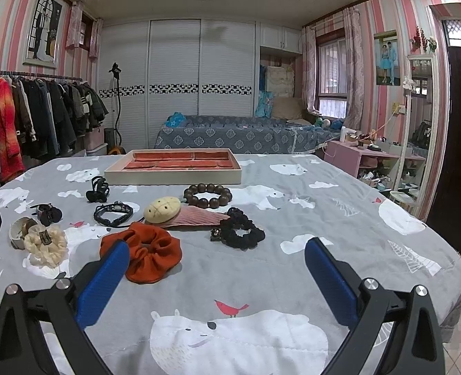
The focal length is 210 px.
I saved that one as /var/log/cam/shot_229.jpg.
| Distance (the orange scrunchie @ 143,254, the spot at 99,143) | 3.33 m. |
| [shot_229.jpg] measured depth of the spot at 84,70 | 2.58 m. |
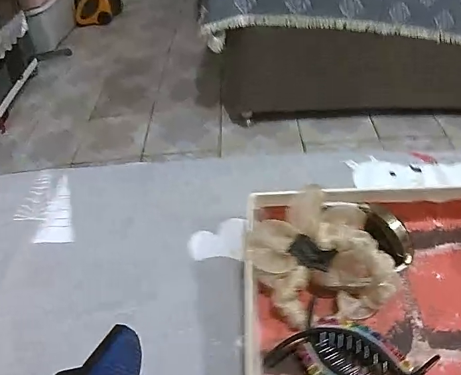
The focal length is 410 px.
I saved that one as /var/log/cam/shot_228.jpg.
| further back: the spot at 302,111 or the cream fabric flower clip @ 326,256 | The spot at 302,111. |
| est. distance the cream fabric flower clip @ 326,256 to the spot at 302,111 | 1.53 m. |
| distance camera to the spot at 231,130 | 1.63 m. |
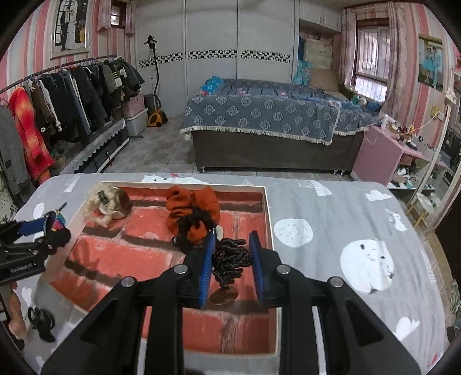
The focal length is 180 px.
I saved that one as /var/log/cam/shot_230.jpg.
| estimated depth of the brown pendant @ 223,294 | 0.12 m. |
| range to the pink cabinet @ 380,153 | 1.13 m. |
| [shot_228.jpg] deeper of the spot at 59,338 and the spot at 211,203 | The spot at 211,203. |
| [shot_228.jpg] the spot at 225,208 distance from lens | 0.30 m. |
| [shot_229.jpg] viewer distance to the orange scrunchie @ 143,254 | 0.21 m. |
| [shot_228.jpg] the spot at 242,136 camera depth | 1.60 m. |
